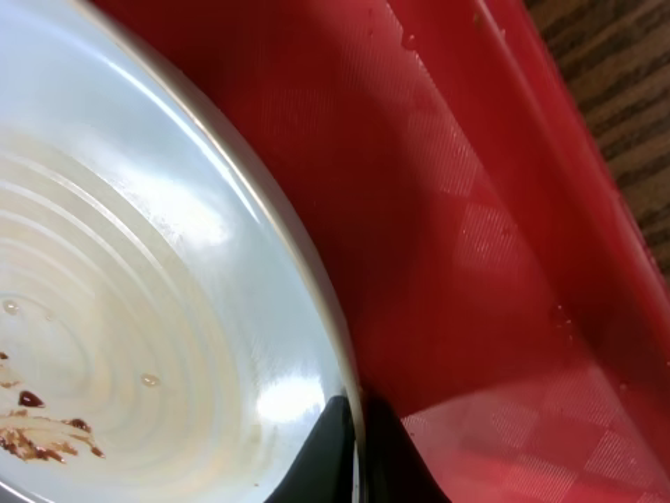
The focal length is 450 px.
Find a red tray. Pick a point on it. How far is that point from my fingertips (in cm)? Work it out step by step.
Where the fingertips would meet: pixel (357, 416), depth: about 9.5 cm
Red tray: pixel (395, 99), depth: about 7.2 cm
Ahead = object depth - fingertip depth = 7.2 - 9.5 = -2.3 cm
Right of the fingertips: about 0.6 cm
Down from the fingertips: about -5.9 cm
Distance = sqrt(ahead^2 + right^2 + down^2) = sqrt((-2.3)^2 + 0.6^2 + (-5.9)^2) = 6.4 cm
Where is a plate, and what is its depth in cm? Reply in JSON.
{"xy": [134, 365], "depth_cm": 11.5}
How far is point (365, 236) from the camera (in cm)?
8.3
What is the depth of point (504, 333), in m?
0.084
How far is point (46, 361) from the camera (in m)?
0.125
